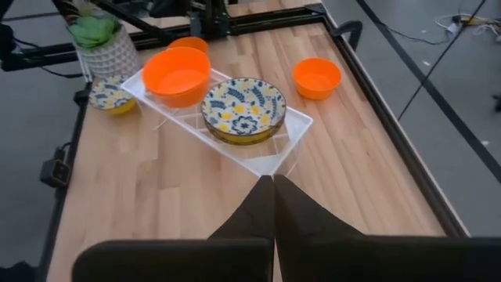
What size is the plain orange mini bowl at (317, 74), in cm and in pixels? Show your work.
True span ≈ 11.7 cm
Opposite edges: (293, 78), (340, 78)
Span in pixels = 340 - 293 = 47 px
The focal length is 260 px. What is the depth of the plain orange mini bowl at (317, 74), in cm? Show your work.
Distance from the camera = focal length * true span / span in pixels = 260 * 11.7 / 47 = 64.7 cm
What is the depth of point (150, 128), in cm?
62.4
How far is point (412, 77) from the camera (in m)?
1.862
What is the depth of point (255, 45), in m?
0.778
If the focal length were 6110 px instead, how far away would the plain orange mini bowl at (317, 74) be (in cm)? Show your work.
Distance from the camera = focal length * true span / span in pixels = 6110 * 11.7 / 47 = 1521.0 cm
